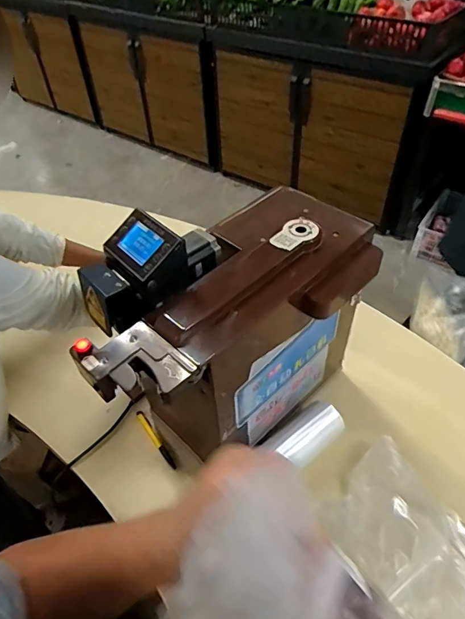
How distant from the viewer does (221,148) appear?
225.0cm

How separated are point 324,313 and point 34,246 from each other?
59.4cm

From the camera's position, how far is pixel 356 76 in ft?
5.717

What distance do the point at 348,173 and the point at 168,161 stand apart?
1.060 metres

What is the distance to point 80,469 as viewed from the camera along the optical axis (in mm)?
744

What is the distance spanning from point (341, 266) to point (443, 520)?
41.6 centimetres

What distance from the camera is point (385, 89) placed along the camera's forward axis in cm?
174.5

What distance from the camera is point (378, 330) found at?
839mm

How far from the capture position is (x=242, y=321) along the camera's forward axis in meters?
0.503

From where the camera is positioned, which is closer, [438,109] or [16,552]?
[16,552]

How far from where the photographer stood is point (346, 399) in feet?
2.701

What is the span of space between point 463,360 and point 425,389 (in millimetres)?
225

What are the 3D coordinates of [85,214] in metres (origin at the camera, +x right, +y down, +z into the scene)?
(-0.515, -0.332, 1.522)

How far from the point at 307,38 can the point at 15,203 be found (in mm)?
1320

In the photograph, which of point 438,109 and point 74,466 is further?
point 438,109

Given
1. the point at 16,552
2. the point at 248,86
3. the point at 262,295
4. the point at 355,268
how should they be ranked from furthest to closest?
the point at 248,86 > the point at 355,268 > the point at 262,295 > the point at 16,552

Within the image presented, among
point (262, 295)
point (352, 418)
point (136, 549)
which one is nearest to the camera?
point (136, 549)

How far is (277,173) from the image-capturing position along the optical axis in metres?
2.328

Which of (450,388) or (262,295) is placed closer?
(262,295)

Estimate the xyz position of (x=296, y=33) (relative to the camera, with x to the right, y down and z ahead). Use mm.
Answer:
(258, -1121, 1807)

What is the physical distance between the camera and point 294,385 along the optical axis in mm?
709

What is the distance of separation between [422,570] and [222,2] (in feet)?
6.992

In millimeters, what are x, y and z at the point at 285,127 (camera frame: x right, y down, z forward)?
(256, -892, 2171)
